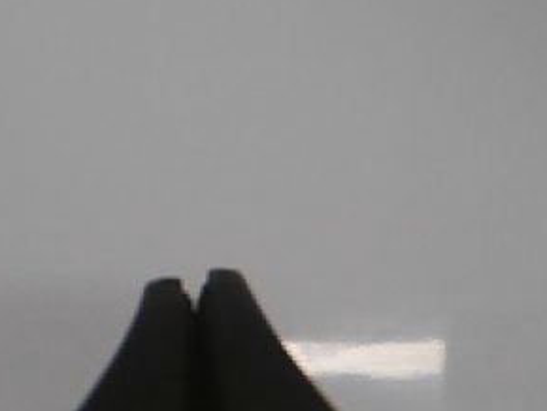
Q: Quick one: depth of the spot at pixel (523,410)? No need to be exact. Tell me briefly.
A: 24 centimetres from the camera.
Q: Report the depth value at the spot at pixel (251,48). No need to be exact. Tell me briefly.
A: About 25 centimetres.
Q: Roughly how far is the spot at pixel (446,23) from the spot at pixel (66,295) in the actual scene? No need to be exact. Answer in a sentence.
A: That's roughly 12 centimetres.
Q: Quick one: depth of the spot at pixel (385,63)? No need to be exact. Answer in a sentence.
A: The camera is 25 centimetres from the spot at pixel (385,63).
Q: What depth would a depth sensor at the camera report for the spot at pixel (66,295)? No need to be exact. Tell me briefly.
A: Close to 24 centimetres.
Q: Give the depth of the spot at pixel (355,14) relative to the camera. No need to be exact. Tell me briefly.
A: 25 centimetres or so.
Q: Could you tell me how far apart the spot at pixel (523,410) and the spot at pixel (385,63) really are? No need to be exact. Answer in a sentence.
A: It's about 9 centimetres.
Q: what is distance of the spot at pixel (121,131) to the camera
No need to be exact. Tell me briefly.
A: Around 25 centimetres.
